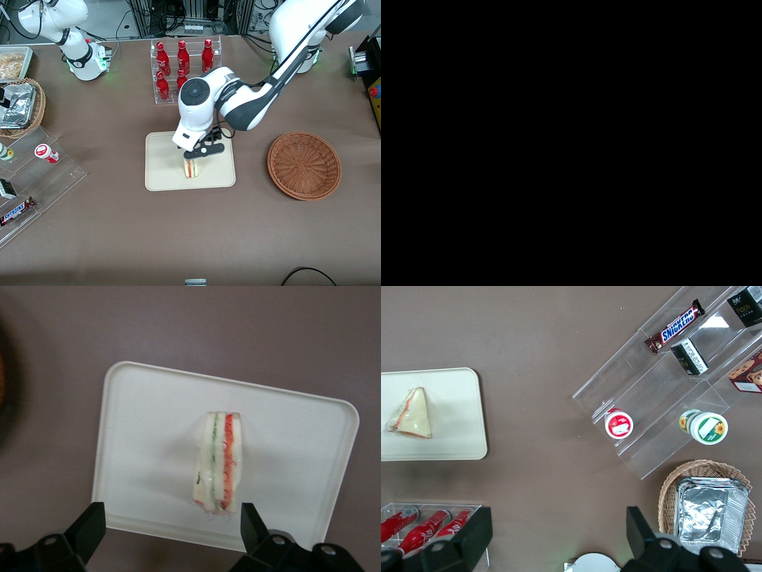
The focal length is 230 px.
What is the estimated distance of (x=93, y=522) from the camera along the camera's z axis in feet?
0.427

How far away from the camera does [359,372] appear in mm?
331

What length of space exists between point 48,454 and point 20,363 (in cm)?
14.3

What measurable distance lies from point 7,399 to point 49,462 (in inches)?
4.53

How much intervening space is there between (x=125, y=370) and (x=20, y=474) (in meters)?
0.245

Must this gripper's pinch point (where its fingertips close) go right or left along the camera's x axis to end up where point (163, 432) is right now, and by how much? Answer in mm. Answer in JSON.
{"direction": "left", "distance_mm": 32}

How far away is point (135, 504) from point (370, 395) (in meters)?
0.394

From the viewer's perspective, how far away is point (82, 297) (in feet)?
1.080

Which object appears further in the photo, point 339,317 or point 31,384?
point 31,384

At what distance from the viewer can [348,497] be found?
14.20 inches

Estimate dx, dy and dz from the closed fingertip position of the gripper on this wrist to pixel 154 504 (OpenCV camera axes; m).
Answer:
(-0.049, 0.064, 0.209)

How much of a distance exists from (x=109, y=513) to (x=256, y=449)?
26.0 centimetres

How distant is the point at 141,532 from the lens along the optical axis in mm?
379

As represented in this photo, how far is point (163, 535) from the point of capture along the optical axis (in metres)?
0.378

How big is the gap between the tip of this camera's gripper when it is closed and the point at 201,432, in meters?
0.197

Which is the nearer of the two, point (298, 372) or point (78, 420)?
point (298, 372)

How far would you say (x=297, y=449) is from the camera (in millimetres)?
350

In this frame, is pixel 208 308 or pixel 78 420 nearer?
pixel 208 308

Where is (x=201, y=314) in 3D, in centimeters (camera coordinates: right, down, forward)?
(1.3, -16.7, 32.7)

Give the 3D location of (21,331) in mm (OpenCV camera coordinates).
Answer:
(-252, -148, 339)

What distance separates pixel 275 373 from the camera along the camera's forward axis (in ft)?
1.100

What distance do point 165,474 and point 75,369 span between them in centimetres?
21.1

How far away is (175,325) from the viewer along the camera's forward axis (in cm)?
33.0

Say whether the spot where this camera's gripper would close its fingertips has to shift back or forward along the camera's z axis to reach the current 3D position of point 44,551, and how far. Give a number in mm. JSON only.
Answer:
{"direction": "back", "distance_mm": 66}

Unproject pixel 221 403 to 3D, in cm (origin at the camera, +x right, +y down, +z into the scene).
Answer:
(4.3, -4.2, 34.4)
